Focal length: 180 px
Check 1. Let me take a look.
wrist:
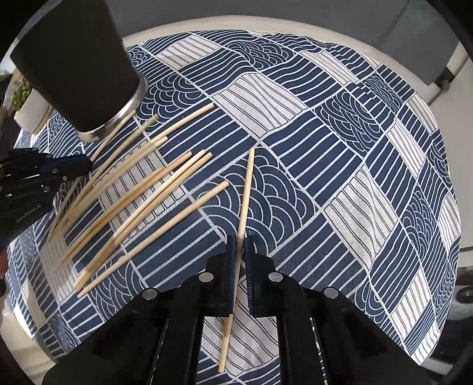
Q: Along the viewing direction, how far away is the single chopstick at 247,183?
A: 0.141 meters or so.
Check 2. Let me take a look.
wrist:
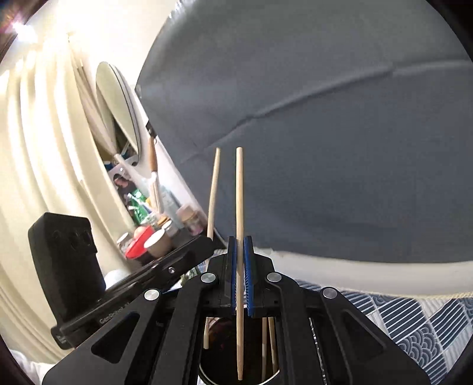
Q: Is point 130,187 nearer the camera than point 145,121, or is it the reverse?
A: Point 145,121 is nearer the lens.
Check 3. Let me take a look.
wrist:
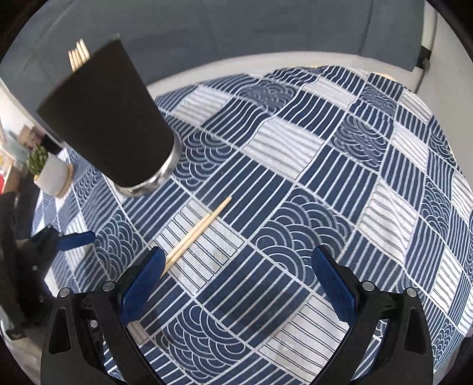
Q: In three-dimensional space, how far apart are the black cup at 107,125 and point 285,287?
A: ~0.212 meters
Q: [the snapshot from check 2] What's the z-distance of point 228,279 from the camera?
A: The depth is 0.081 meters.
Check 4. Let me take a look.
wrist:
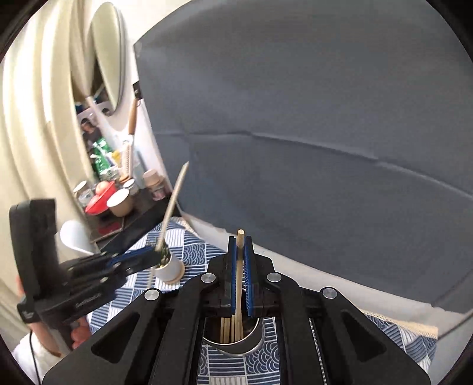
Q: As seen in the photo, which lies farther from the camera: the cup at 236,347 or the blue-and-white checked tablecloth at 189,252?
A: The blue-and-white checked tablecloth is the more distant one.
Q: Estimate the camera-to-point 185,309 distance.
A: Somewhere near 0.056 meters.
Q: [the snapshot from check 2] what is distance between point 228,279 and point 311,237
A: roughly 0.301 meters
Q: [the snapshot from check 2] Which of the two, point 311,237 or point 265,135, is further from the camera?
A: Point 311,237 sits farther back.
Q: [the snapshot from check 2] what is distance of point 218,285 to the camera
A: I'd estimate 0.078 meters.
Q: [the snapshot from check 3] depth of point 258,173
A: 0.191 meters or so.
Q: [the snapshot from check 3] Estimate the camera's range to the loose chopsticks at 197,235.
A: About 0.173 meters.
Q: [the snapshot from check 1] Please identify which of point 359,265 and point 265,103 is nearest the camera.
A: Point 359,265 is the nearer one.
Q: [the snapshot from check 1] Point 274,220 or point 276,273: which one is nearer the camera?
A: Closer: point 276,273
